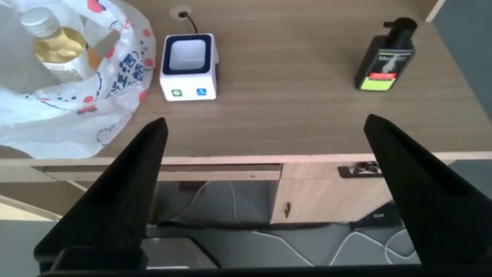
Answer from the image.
the black bottle located at [387, 59] width: 2.7 inches
physical length of the black bottle located at [387, 59]: 5.1 inches
3D dist the scanner located at [189, 68] to the black bottle located at [387, 59]: 12.9 inches
